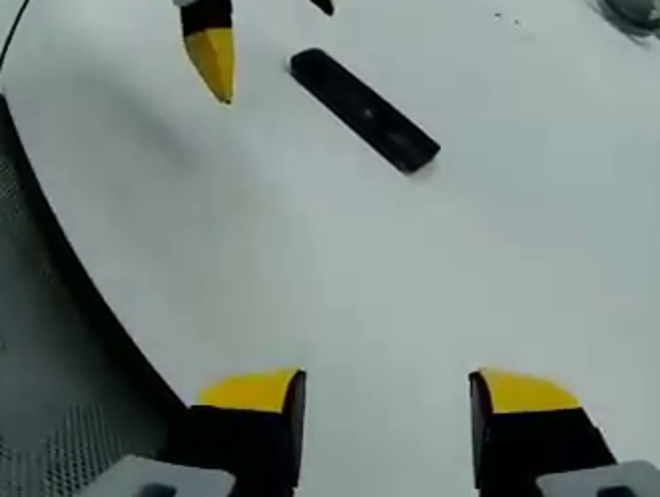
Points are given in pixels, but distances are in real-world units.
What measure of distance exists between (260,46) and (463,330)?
302mm

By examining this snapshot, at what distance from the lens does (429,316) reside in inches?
10.15

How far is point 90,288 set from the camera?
23.0cm

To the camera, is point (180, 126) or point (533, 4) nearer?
point (180, 126)

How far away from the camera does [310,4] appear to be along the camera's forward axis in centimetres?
41.3

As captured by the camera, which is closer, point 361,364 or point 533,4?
point 361,364

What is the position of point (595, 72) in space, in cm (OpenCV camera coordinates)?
(39.0, -25.1, 48.9)

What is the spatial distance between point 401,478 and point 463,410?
56 millimetres

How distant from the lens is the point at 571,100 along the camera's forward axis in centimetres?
42.5

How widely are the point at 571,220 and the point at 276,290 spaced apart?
0.257 meters

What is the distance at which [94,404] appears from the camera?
19.5cm

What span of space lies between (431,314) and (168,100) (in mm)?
254

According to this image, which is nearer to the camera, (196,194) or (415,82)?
(196,194)

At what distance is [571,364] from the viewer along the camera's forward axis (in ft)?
0.835

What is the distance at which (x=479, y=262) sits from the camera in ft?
0.935

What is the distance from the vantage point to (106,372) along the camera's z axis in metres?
0.209

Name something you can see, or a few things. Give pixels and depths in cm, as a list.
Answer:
- remote control (367, 110): 32.3 cm
- table (551, 282): 28.7 cm

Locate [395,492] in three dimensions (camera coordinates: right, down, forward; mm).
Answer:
(30, 135, 201)
